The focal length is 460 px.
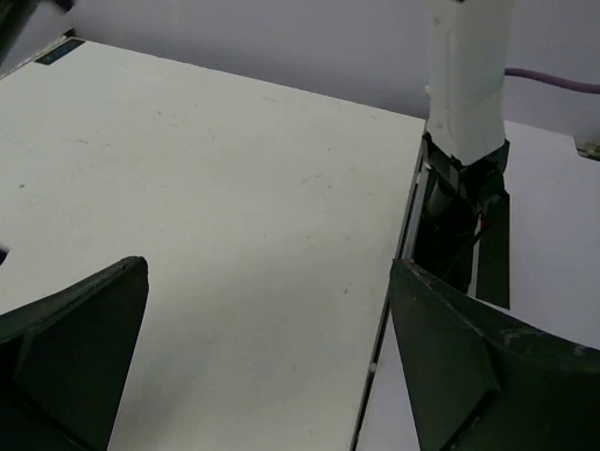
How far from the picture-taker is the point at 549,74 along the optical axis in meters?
0.711

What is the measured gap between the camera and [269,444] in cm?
39.5

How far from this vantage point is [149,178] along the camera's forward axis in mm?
610

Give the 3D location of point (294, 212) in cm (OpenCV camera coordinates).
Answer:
(-0.8, -1.7, 59.0)

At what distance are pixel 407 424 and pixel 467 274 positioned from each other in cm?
20.5

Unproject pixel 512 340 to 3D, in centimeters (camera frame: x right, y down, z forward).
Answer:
(3.7, 2.0, 8.2)

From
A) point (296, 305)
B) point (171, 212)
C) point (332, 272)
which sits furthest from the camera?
point (171, 212)

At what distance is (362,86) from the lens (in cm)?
81.1

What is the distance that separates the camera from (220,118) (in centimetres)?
72.2

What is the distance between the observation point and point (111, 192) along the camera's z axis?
585 millimetres

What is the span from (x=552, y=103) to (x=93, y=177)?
71.0 centimetres

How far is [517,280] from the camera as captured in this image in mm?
548

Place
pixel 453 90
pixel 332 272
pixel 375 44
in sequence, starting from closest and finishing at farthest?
pixel 453 90 < pixel 332 272 < pixel 375 44

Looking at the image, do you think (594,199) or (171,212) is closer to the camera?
(171,212)

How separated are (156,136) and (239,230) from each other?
0.740ft

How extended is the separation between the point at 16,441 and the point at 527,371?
0.276ft

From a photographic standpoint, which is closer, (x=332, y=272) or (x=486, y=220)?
(x=332, y=272)

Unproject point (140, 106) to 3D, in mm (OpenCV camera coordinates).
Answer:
(-258, -192, 725)

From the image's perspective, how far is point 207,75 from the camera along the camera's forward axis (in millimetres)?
809

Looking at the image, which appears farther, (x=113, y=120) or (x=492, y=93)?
(x=113, y=120)

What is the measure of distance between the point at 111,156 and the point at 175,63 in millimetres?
284

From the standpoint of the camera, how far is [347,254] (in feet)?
1.808

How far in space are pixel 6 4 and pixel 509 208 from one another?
0.611 m
